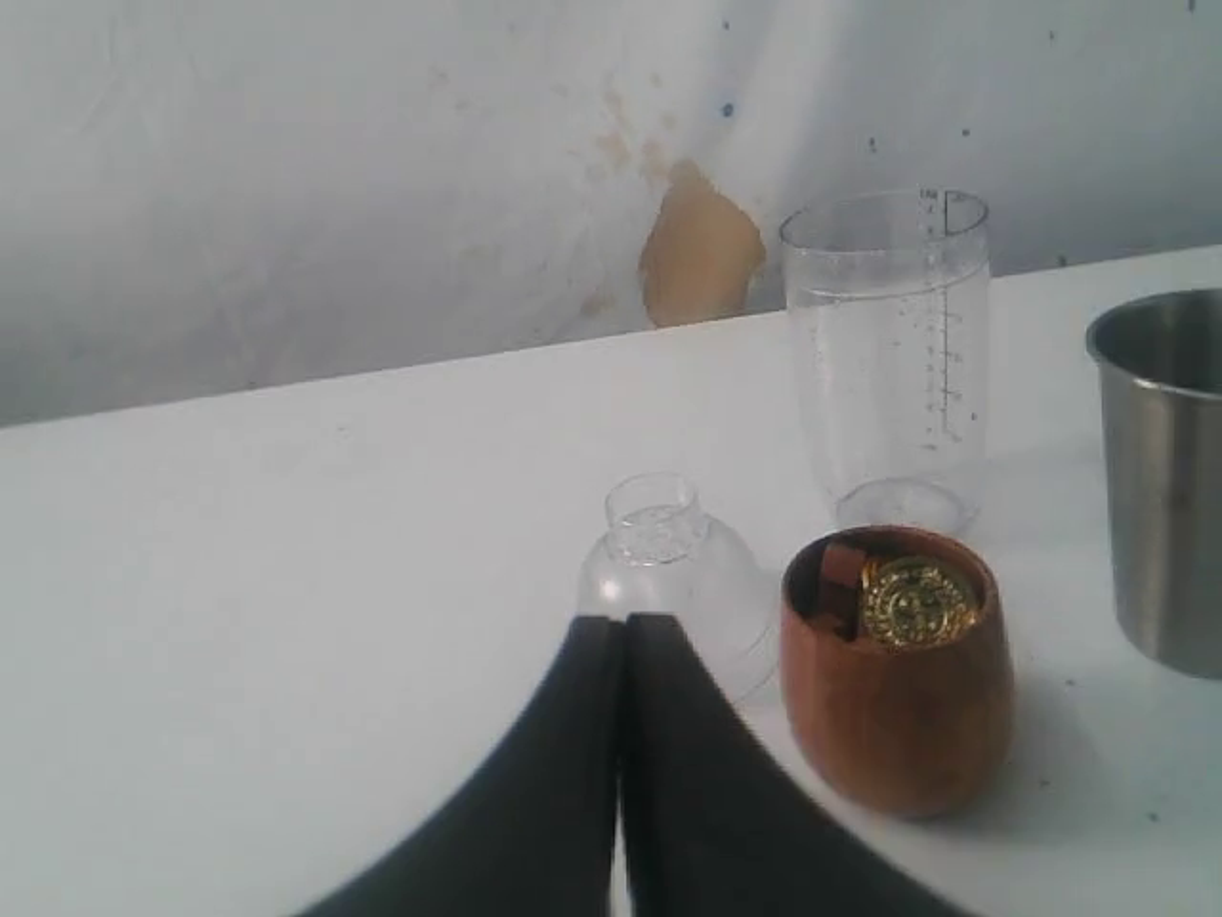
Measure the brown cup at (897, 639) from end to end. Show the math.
Real size ~ 9.2 cm
Endpoints: (897, 528), (897, 814)
Size in pixels = 814 - 528 = 286 px
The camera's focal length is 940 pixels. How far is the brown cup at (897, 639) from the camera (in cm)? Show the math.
Depth = focal length * real size / size in pixels = 940 * 9.2 / 286 = 30.2 cm
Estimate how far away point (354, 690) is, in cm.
43.1
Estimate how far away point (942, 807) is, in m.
0.301
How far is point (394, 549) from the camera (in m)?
0.535
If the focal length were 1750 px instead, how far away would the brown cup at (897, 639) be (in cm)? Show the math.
Depth = focal length * real size / size in pixels = 1750 * 9.2 / 286 = 56.3 cm
